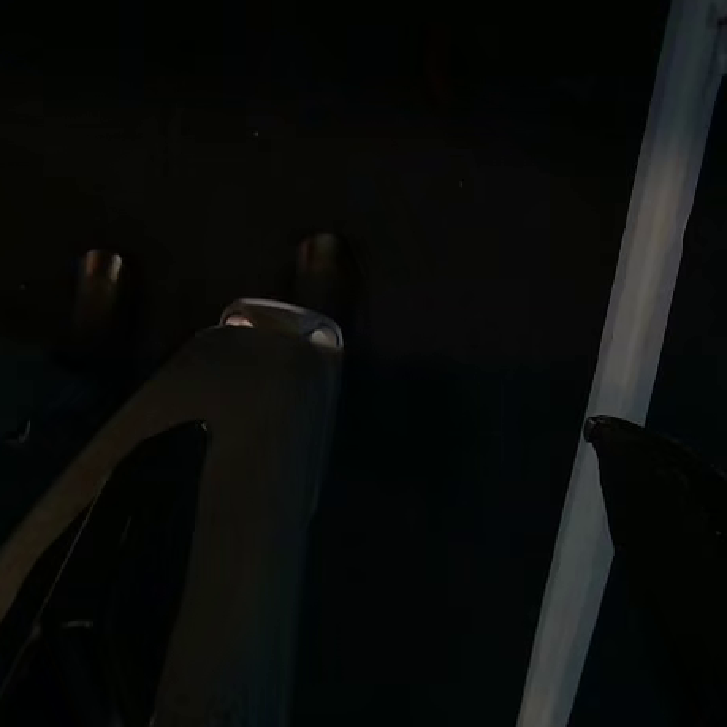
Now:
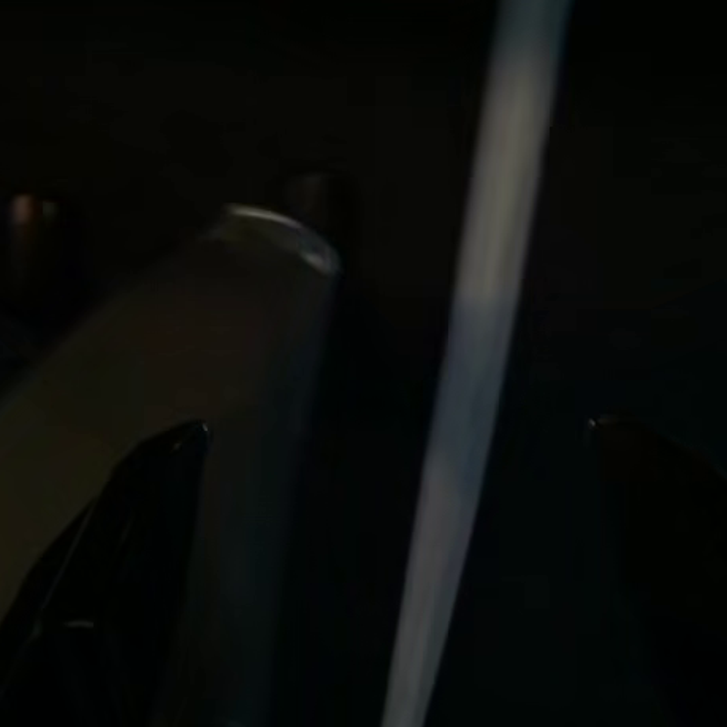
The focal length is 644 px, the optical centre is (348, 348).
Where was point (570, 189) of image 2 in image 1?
[714, 269]
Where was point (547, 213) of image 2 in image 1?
[690, 292]
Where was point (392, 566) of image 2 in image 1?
[523, 642]
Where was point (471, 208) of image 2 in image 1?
[616, 288]
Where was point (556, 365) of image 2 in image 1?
[696, 439]
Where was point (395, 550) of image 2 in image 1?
[527, 626]
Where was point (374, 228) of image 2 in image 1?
[522, 307]
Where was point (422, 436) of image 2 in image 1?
[559, 510]
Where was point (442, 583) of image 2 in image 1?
[573, 661]
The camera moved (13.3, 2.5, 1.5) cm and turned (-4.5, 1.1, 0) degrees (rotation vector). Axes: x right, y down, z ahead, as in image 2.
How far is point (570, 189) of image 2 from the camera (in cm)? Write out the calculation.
Match in image 1: (714, 269)
Lens distortion: small
Corrected for the turn = (714, 269) rotated by (4.5, -1.1, 0) degrees = (702, 218)
Disparity in x = 702 − 570 = 132 px
Pixels from centre = 702 − 348 = 354 px
Depth = (focal length × move right − pixels from centre × move ahead) / disparity = (644 × 13.3 − 354 × 1.5) / 132 = (8565.2 − 531) / 132 = 8034.2 / 132 = 60.9 cm
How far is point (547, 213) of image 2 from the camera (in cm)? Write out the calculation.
Match in image 1: (690, 292)
Lens distortion: small
Corrected for the turn = (690, 292) rotated by (4.5, -1.1, 0) degrees = (678, 241)
Disparity in x = 678 − 547 = 131 px
Pixels from centre = 678 − 348 = 330 px
Depth = (focal length × move right − pixels from centre × move ahead) / disparity = (644 × 13.3 − 330 × 1.5) / 131 = (8565.2 − 495) / 131 = 8070.2 / 131 = 61.6 cm
